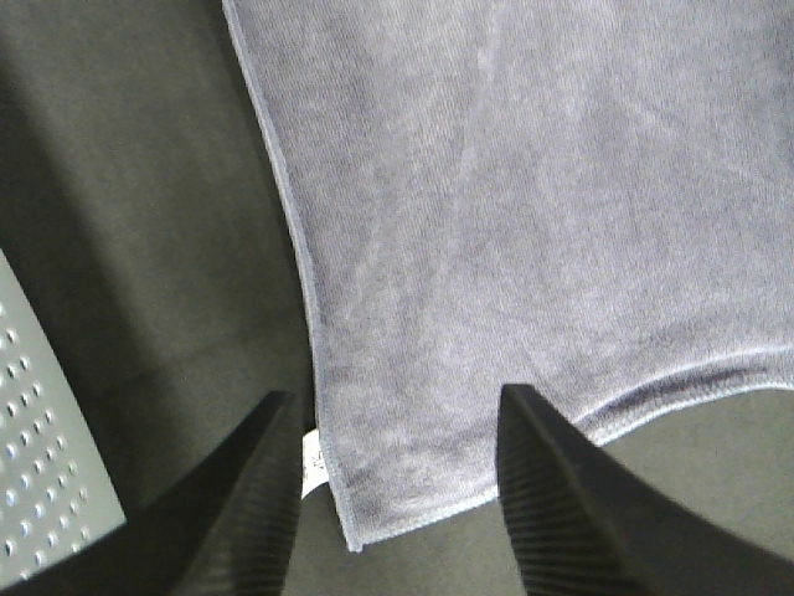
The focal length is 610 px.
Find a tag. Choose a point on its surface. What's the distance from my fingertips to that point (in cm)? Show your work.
Where the fingertips would meet: at (394, 432), depth ≈ 12.1 cm
Tag: at (313, 453), depth ≈ 26.6 cm
Forward = object depth − fingertip depth = 26.6 − 12.1 = 14.5 cm
Right of the fingertips ≈ -3.5 cm
Down from the fingertips ≈ 4.7 cm
Straight-line distance = √(forward² + right² + down²) = √(14.5² + (-3.5)² + 4.7²) = 15.6 cm
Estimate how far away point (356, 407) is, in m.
0.27
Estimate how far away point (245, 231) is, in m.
0.25
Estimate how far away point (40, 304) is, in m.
0.25
